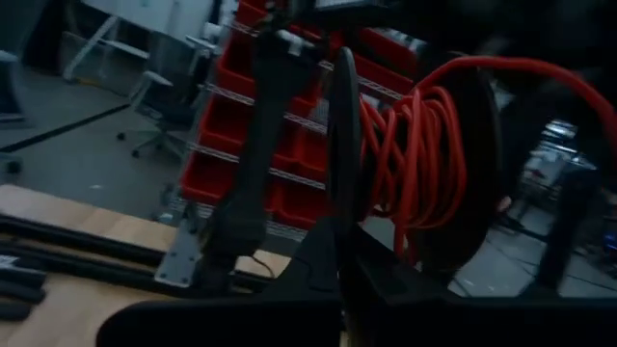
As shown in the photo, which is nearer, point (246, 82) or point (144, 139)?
point (246, 82)

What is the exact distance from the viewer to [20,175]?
1.785 metres

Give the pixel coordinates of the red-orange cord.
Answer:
[415,159]

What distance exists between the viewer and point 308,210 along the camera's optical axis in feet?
6.555

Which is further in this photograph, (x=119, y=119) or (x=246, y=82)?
(x=119, y=119)

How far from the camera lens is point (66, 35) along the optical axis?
3917 mm

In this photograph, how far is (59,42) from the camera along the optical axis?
365.1 cm

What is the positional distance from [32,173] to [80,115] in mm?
1333

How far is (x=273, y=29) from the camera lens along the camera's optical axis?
0.393 metres

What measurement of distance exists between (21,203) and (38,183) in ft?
5.501

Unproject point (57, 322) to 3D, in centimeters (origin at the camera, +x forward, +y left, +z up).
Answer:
(36.2, 29.7, -17.2)

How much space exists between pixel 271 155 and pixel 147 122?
350.1 cm

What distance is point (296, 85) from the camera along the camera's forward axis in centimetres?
43.4

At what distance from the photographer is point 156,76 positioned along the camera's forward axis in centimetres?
249.3

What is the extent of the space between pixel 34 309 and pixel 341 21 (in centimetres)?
47.8

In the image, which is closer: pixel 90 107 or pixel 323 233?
pixel 323 233

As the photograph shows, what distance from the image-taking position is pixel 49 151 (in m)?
2.136

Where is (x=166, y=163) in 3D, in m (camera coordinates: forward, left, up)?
(2.695, 1.250, 0.111)
